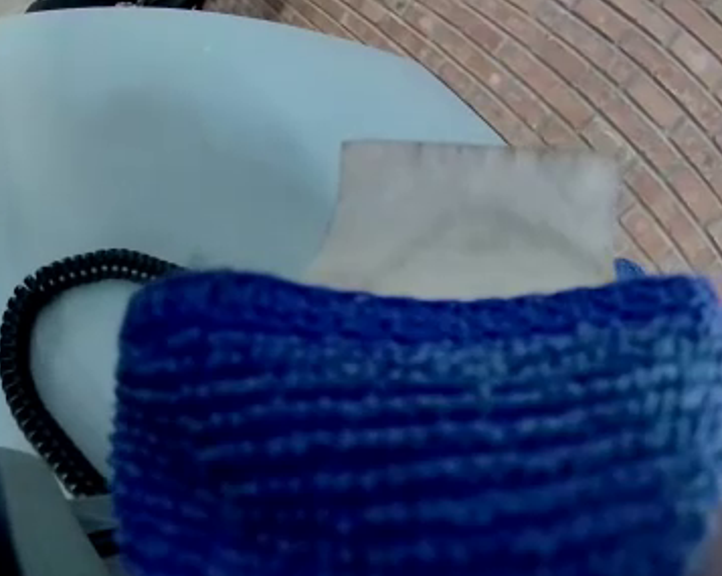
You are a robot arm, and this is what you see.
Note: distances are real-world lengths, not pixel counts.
- pixel [680, 211] / pixel [625, 148] distance: 15.8 cm
- pixel [308, 75] distance from viewpoint: 33.8 cm
- pixel [498, 25] or pixel [646, 65] in front: pixel [646, 65]
- further back: pixel [263, 51] or pixel [627, 231]: pixel [627, 231]
- pixel [625, 148] distance from viewpoint: 38.0 cm
- pixel [680, 211] range from camera: 33.5 cm
- pixel [498, 25] ↔ pixel [308, 75] distance: 47.1 cm
- range pixel [646, 65] to pixel [263, 51]: 61.5 cm
